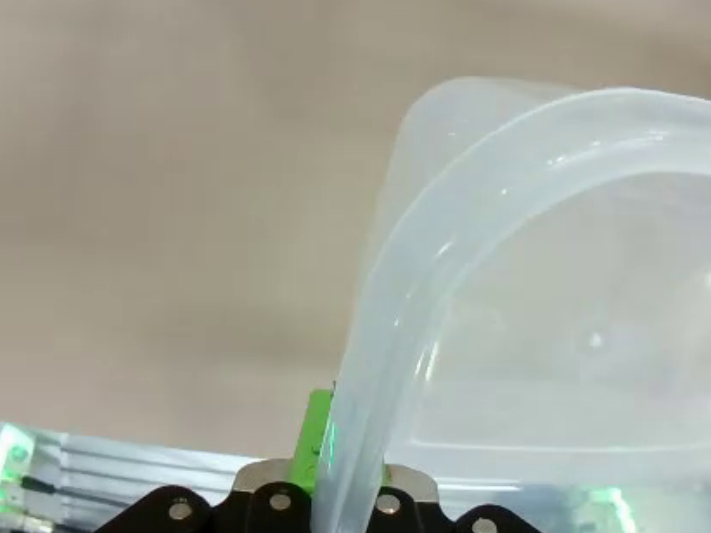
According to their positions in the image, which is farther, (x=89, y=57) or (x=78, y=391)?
(x=78, y=391)

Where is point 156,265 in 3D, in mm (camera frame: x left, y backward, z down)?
(109, -333, -1)

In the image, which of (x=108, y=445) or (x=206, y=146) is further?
(x=108, y=445)

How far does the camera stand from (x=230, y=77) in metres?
0.292

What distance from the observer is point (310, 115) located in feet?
1.012

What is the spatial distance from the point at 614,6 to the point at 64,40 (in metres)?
0.286

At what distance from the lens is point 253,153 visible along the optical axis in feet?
1.027

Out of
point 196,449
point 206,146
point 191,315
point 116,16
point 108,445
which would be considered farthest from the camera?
point 108,445

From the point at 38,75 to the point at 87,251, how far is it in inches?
3.97

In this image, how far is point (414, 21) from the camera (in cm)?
29.4

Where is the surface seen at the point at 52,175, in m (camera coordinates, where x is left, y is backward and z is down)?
(0.157, -0.298, -0.048)

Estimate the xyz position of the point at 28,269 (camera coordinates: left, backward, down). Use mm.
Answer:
(184, -321, 1)

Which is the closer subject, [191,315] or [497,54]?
[497,54]

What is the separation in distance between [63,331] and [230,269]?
11.1 centimetres

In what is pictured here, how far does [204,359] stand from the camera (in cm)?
36.9

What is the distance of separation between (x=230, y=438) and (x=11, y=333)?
0.160m

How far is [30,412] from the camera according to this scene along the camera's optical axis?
37.0 centimetres

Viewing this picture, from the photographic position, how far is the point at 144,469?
597mm

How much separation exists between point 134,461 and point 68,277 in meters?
0.329

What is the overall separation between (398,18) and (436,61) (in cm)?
3.0

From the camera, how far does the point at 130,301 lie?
1.121 feet

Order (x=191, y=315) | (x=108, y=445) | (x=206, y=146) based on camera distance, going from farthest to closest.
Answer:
(x=108, y=445)
(x=191, y=315)
(x=206, y=146)

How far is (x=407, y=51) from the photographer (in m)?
0.300
